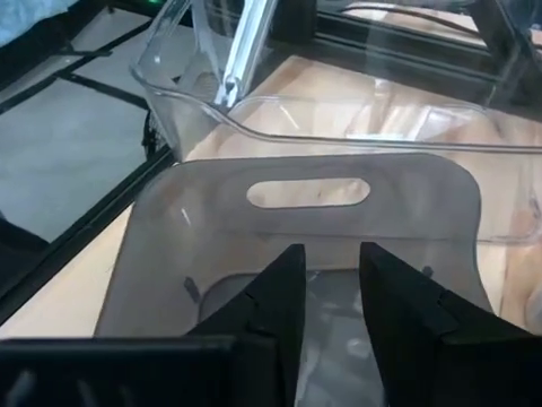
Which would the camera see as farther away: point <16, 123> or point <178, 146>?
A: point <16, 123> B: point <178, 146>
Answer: A
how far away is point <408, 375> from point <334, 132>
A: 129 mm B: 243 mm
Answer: B
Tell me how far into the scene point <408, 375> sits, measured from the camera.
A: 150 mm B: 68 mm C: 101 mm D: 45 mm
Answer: B
